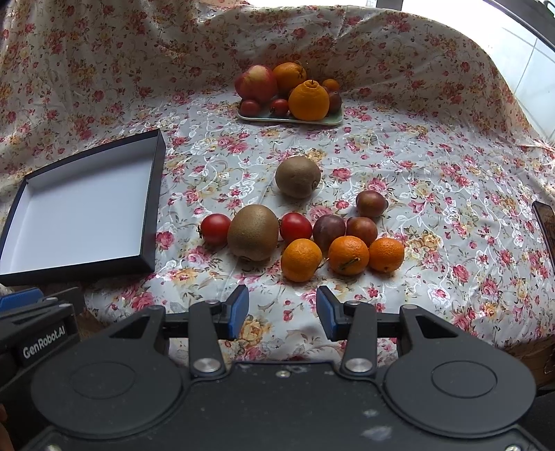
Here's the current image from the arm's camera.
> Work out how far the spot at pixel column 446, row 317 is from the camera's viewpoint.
8.8 in
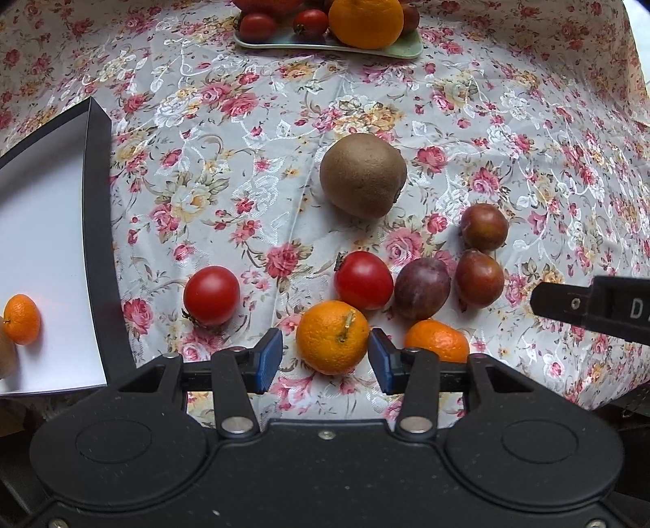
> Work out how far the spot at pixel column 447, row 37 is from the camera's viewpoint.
10.1 in
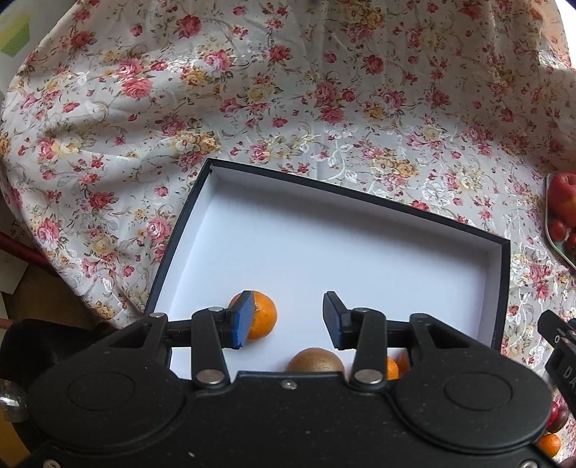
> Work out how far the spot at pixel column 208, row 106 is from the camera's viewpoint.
10.2 in
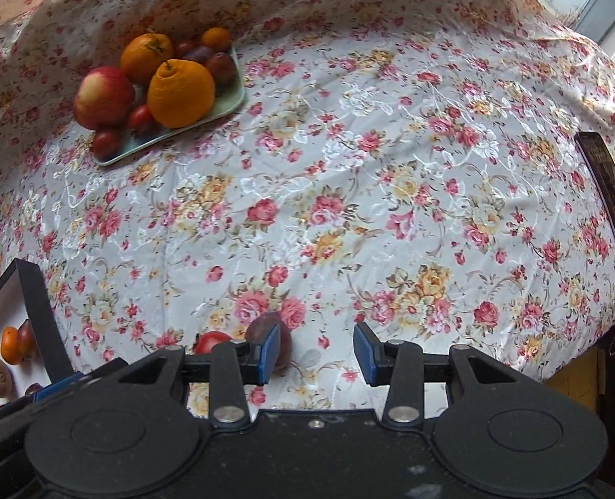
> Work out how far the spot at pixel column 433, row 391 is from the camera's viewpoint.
7.4 in
